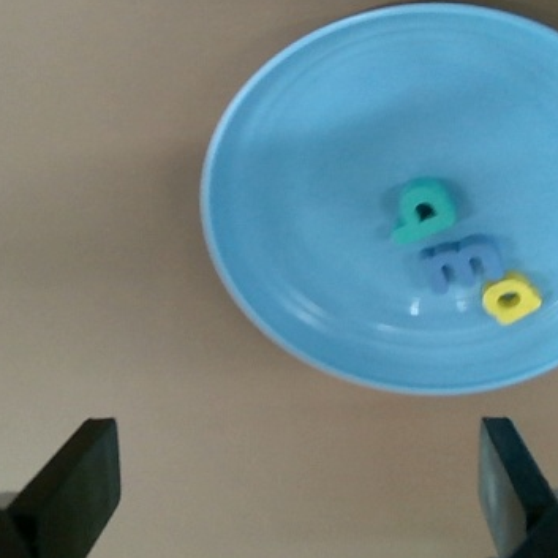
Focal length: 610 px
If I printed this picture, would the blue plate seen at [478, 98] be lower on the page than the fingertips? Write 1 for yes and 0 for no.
0
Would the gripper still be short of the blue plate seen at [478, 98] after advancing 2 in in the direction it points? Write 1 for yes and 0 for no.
1
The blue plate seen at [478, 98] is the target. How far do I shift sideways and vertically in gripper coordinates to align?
66 mm to the right, 96 mm up
